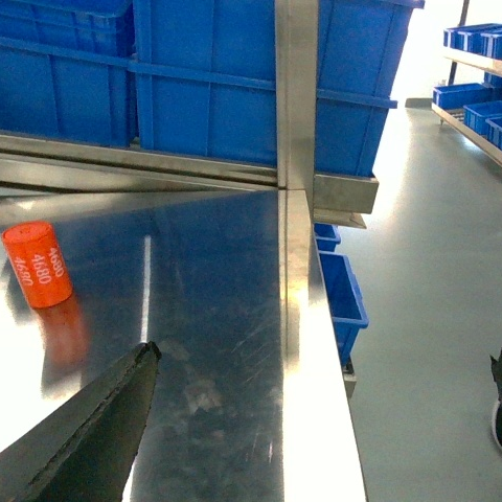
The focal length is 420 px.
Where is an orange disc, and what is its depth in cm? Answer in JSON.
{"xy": [31, 245], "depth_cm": 41.8}
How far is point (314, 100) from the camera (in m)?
0.663
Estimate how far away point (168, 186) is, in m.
0.750
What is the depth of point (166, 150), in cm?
79.0
